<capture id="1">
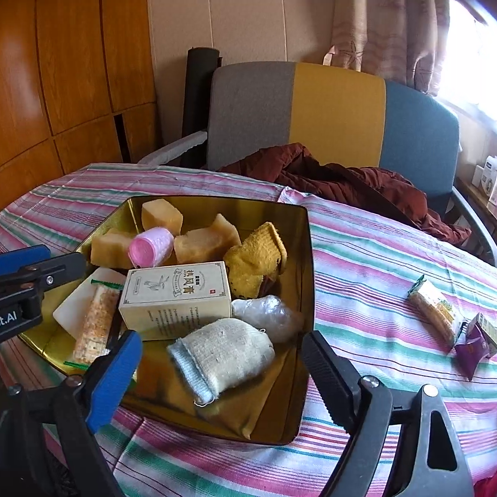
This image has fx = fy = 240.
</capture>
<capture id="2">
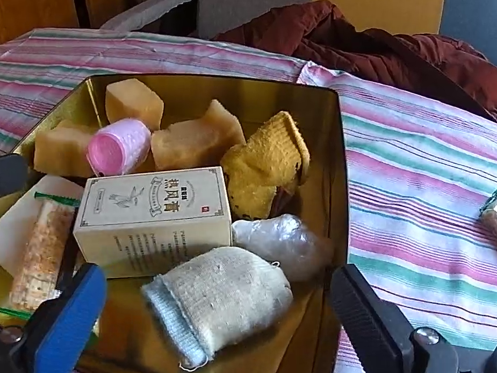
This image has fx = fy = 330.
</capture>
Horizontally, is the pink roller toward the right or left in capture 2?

Left

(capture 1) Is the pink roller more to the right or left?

Left

